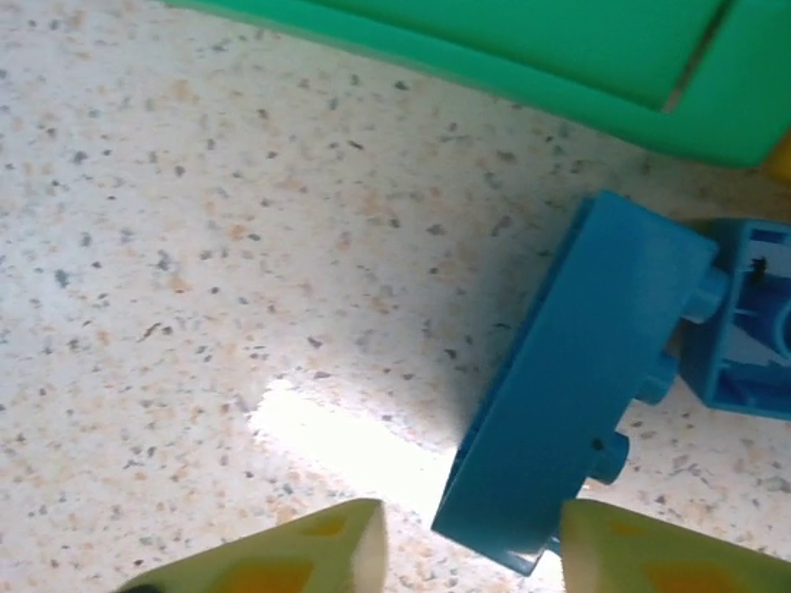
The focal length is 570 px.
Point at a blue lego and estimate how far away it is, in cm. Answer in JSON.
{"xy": [630, 273], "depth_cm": 8.6}
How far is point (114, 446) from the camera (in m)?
0.139
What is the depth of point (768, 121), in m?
0.073
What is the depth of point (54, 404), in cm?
13.9
